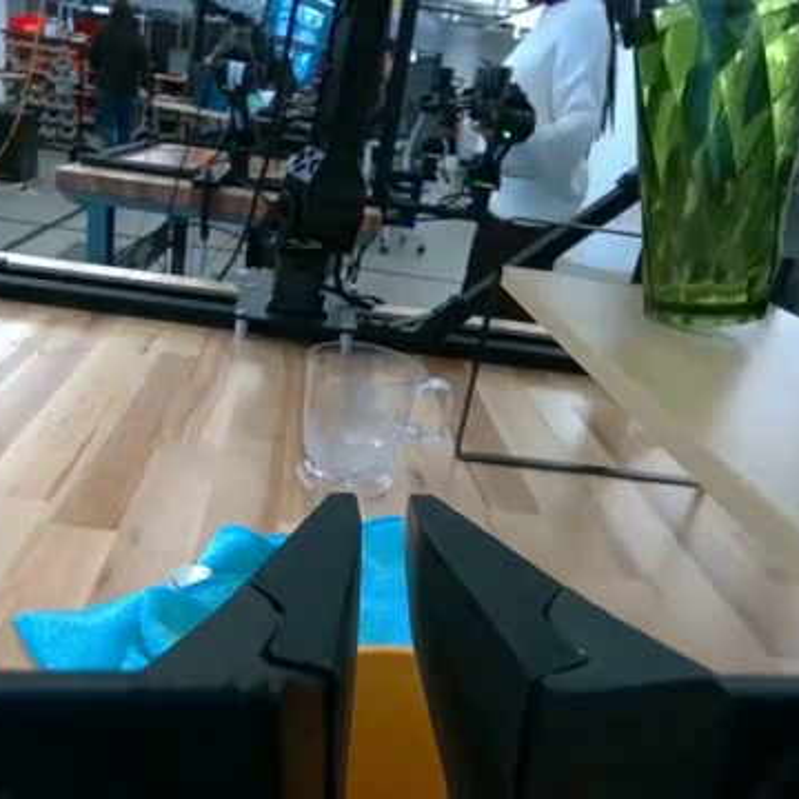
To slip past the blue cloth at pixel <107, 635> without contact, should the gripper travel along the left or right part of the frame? right
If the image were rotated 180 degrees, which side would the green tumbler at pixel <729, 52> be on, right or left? left
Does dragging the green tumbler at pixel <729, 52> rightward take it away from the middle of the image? yes
